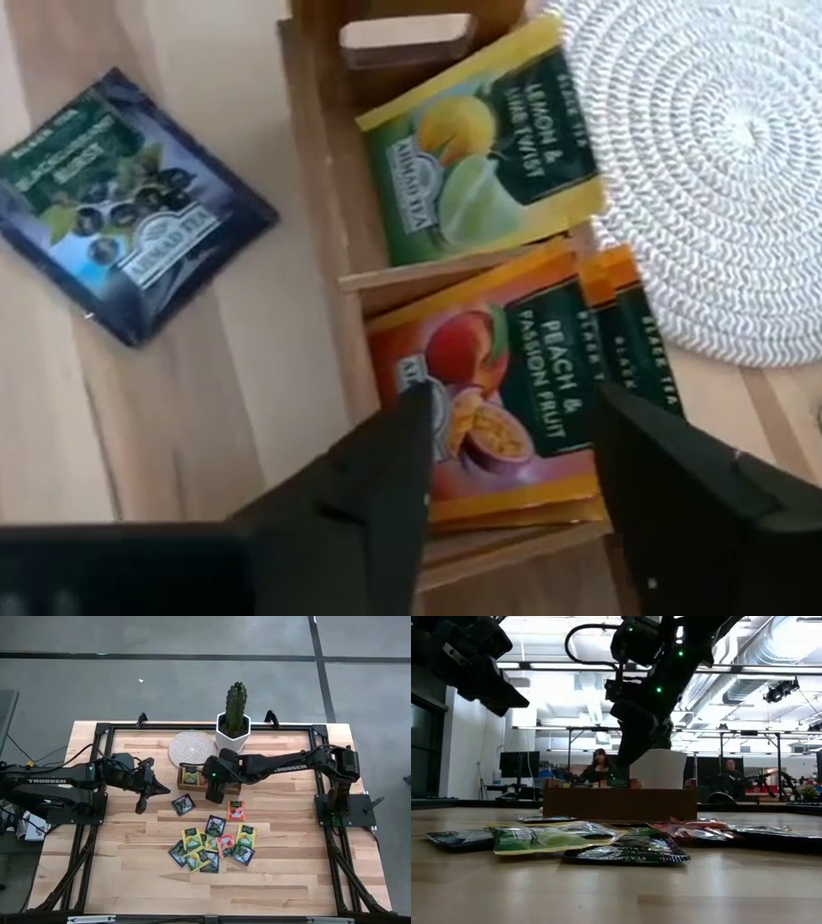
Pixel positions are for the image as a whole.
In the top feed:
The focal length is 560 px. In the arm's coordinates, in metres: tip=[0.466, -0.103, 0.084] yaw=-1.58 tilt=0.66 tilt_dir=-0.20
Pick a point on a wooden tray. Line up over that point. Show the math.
Wooden tray: pixel (317, 206)
Where the gripper would land: (482, 425)
Offset right in the picture ≈ -0.049 m
Offset up in the picture ≈ 0.057 m
Picture right, in the arm's axes = (cos(yaw), sin(yaw)) = (cos(-1.58), sin(-1.58)) = (-0.009, -1.000)
Picture up, in the arm's axes = (-sin(yaw), cos(yaw)) = (1.000, -0.009)
Move = offset right × picture right + offset up × picture up = -0.049 × (-0.009, -1.000) + 0.057 × (1.000, -0.009) = (0.057, 0.048) m
Target = tip + move = (0.466, -0.103) + (0.057, 0.048) = (0.523, -0.055) m
Length of the move = √(0.057² + 0.048²) = 0.075 m
Lined up already (within 0.02 m)? 0.075 ≥ 0.02, so no
